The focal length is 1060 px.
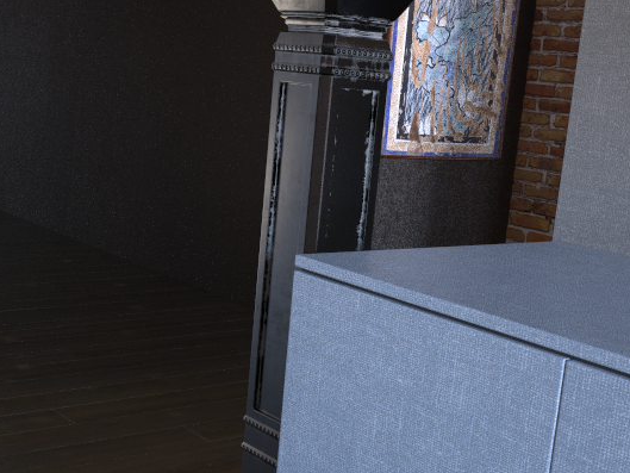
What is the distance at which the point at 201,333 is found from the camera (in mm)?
4320

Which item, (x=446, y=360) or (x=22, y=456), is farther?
(x=22, y=456)

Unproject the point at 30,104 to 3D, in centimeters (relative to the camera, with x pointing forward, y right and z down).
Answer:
(657, -176, -81)

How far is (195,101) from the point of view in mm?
5139

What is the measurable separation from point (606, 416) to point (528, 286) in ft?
1.13

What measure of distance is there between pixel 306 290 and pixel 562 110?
3578 mm

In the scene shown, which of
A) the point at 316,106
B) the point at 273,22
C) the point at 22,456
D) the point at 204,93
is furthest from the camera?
the point at 204,93

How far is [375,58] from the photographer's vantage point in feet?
5.83

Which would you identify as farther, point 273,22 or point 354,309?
point 273,22

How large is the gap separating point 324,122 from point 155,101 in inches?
150

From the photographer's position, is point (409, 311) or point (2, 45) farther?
point (2, 45)

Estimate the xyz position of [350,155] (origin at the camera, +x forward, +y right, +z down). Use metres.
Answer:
(1.79, 0.06, -0.14)

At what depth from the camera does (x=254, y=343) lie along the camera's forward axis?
6.21 feet

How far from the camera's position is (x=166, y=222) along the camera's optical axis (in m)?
5.39

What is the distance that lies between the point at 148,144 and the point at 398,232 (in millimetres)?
1571

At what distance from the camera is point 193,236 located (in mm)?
5196

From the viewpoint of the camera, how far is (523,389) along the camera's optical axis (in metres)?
1.20

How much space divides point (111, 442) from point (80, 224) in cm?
327

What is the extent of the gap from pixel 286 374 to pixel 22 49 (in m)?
5.56

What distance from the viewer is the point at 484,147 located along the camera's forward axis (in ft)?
15.8

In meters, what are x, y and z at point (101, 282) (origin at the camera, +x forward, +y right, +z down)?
(5.08, -1.03, 0.22)

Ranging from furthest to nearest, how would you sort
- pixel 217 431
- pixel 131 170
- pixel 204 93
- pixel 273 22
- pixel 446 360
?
pixel 131 170 > pixel 204 93 > pixel 273 22 > pixel 217 431 > pixel 446 360

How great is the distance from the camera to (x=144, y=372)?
3.71 metres
